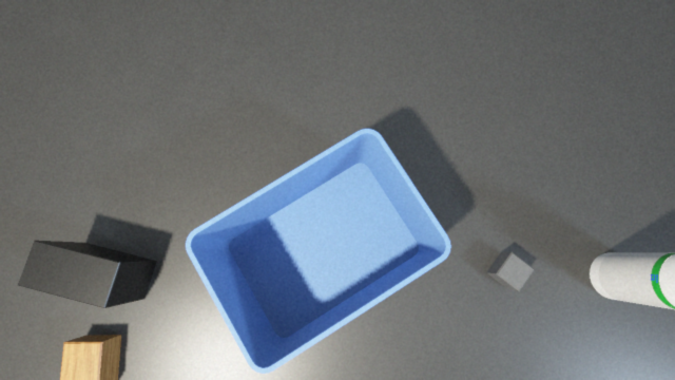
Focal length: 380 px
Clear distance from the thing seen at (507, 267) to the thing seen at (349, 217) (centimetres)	7.5 centimetres
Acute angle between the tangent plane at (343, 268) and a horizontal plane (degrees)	0 deg
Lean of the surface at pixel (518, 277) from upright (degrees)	90 deg
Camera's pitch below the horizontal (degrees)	80 deg
